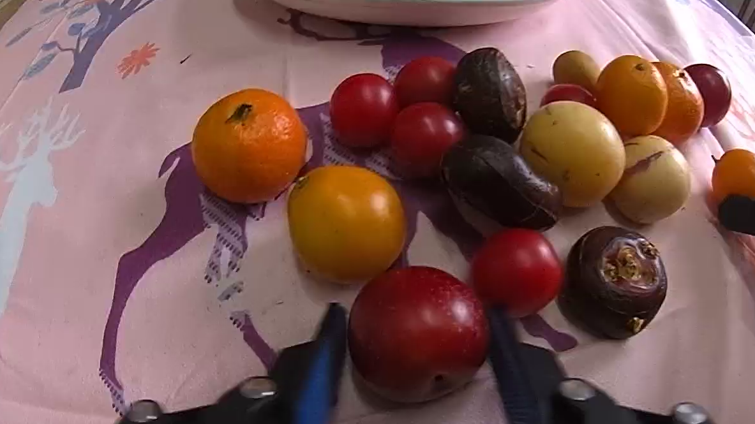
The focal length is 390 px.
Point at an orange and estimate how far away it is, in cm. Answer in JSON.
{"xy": [744, 176], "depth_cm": 14.0}
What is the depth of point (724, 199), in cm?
15.0
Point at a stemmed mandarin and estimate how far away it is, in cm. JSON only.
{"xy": [249, 145], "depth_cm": 12.3}
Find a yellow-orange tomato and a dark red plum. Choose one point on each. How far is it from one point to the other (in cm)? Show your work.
Yellow-orange tomato: at (346, 223), depth ≈ 11.2 cm
Dark red plum: at (418, 333), depth ≈ 9.3 cm
Offset in the image plane ≈ 3.4 cm
Depth offset = 11.2 - 9.3 = 1.9 cm
Straight-line distance = √(offset in the image plane² + depth offset²) = √(3.4² + 1.9²) = 3.9 cm
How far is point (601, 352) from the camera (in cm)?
12.4
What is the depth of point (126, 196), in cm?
14.5
